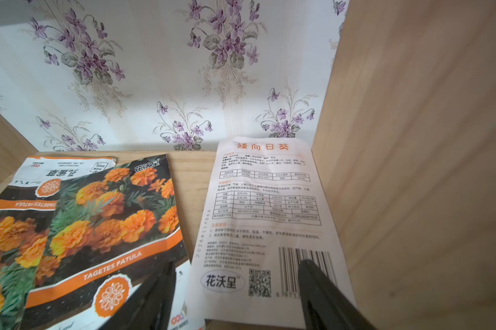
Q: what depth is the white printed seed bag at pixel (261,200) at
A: 17.4cm.
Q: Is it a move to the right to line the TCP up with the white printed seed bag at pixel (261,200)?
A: Yes.
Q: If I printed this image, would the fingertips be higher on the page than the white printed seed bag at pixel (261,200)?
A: No.
